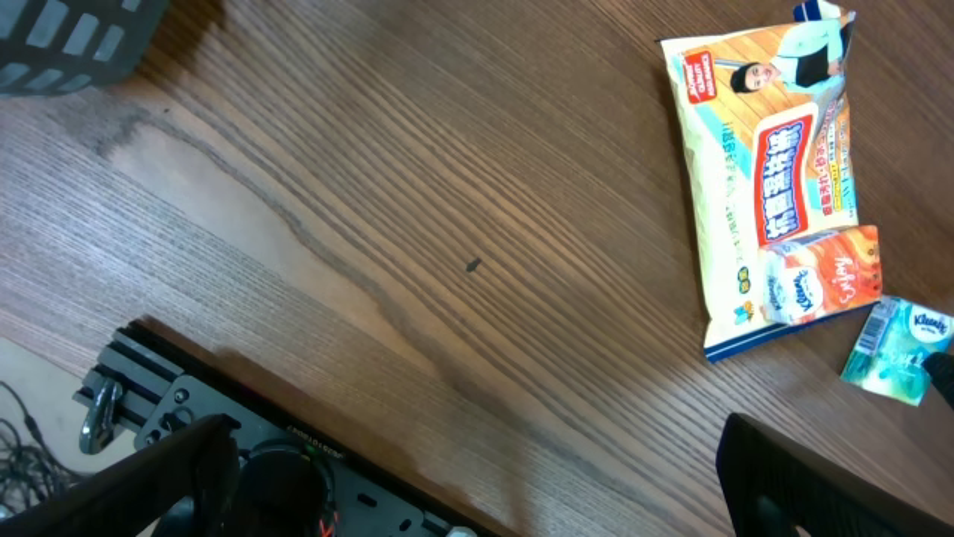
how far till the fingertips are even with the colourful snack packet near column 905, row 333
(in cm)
23.3
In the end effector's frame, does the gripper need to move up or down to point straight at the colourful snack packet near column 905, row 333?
down
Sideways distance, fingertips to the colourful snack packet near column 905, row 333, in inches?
12.7 to the right
